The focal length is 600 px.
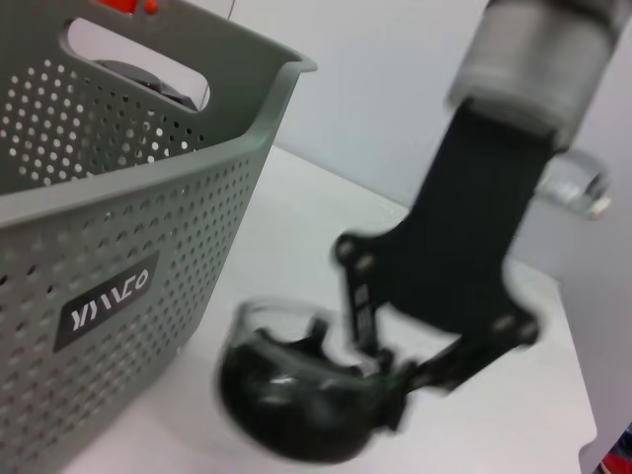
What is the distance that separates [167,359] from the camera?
34.0cm

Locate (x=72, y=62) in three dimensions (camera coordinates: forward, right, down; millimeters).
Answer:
(401, -157, -118)

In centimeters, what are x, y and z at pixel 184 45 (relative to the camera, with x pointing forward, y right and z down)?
(37.8, -7.8, -12.2)

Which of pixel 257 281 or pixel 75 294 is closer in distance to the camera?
pixel 75 294

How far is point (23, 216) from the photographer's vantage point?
0.149 metres

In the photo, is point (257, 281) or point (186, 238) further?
point (257, 281)

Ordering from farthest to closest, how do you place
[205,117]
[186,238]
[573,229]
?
[573,229]
[205,117]
[186,238]

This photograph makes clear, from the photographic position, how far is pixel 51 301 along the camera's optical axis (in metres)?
0.191

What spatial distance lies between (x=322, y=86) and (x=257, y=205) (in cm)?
26.8

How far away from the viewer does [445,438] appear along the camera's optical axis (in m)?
0.402

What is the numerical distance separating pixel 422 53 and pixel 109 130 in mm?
487

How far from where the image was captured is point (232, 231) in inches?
13.74

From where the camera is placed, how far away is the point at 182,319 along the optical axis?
0.331 metres

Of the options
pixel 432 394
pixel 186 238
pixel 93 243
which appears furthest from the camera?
pixel 432 394

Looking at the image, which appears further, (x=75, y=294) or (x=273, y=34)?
(x=273, y=34)

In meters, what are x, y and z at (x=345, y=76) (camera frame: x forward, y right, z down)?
(0.814, 0.047, -0.222)

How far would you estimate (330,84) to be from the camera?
0.824 metres

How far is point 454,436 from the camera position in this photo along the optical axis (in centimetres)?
40.7

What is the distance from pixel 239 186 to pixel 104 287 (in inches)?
4.41

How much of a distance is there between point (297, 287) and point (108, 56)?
351mm

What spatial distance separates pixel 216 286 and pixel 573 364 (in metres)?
0.357

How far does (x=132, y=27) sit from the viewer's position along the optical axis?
0.384 metres

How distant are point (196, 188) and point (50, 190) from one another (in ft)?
0.295
